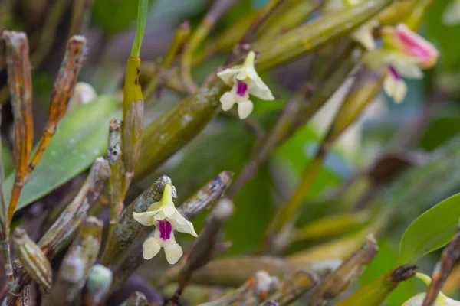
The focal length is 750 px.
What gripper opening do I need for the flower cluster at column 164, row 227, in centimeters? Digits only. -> 1.8
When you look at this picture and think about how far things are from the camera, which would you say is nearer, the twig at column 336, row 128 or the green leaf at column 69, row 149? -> green leaf
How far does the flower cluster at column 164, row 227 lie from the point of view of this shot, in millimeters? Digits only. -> 166
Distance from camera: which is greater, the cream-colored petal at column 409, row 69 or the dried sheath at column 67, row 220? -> cream-colored petal
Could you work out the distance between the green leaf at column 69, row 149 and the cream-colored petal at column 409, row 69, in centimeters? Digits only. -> 10.2
